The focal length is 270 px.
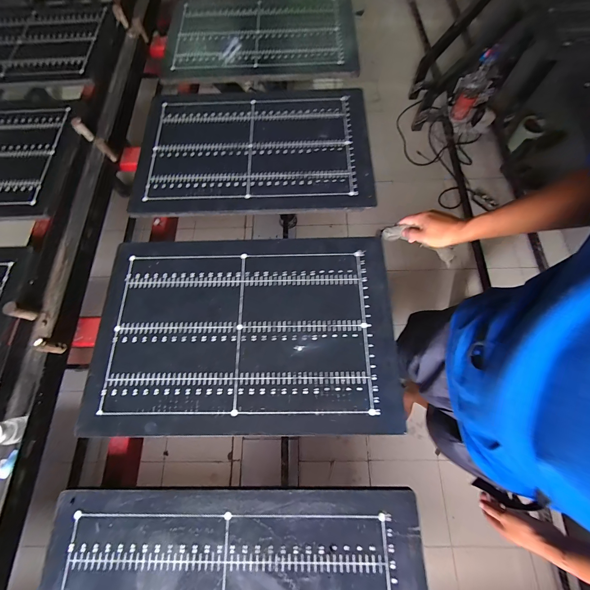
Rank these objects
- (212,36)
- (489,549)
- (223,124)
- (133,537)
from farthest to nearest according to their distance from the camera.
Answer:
(489,549), (212,36), (223,124), (133,537)

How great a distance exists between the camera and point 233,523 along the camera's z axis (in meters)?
0.439

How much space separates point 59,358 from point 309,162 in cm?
70.1

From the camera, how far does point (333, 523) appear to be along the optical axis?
440 mm

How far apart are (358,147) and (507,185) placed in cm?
156.6

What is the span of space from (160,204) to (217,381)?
0.453 meters

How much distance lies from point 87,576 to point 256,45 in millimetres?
1339

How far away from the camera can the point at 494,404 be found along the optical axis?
0.393m

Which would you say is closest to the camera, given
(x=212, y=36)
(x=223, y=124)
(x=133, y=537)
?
(x=133, y=537)

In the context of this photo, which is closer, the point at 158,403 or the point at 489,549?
the point at 158,403

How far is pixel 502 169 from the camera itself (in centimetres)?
172.5

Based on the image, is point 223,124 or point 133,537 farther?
point 223,124

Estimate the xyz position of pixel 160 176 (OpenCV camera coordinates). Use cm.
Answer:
(-34.3, -30.1, 69.0)

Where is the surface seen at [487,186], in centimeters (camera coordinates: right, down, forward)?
(123.4, -69.7, 173.8)

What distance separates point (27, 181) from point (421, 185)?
1.968 meters

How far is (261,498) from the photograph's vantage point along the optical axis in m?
0.450

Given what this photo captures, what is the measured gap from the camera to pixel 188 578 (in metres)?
0.422

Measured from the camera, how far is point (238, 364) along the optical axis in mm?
524

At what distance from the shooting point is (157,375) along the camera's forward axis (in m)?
0.522

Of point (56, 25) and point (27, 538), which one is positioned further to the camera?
point (27, 538)

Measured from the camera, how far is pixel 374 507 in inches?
17.48

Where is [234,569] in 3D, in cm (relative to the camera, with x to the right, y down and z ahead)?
(-9.4, 42.9, 42.3)

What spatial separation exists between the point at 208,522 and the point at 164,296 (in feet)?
1.368
